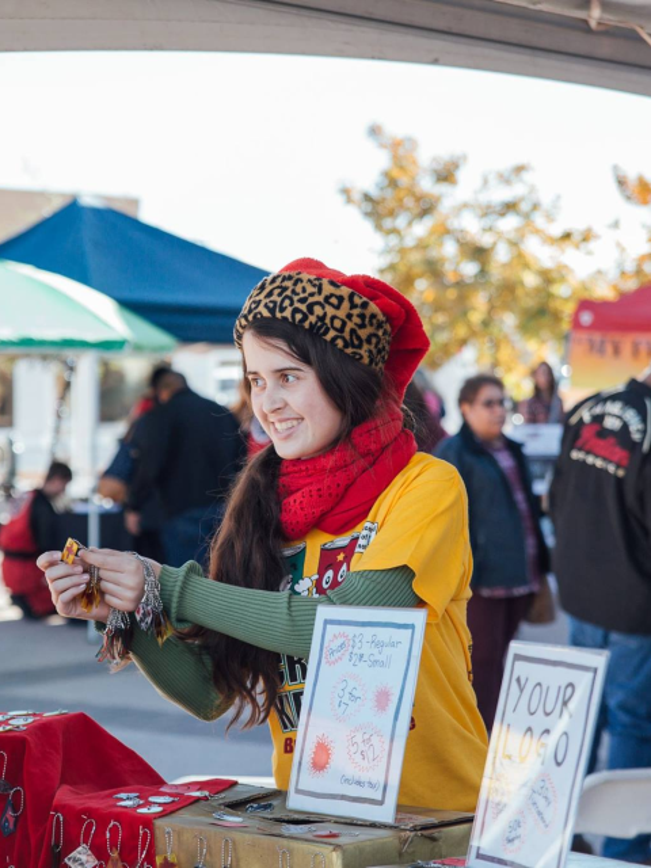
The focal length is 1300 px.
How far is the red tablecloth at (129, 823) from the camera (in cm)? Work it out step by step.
Edge pixels: (55, 794), (233, 785)
Physical size ≈ 26.5 cm
Size in the image = √((233 - 55)² + (794 - 785)²) = 178 px
Distance = focal length × physical size / size in the image = 1300 × 26.5 / 178 = 193.5 cm
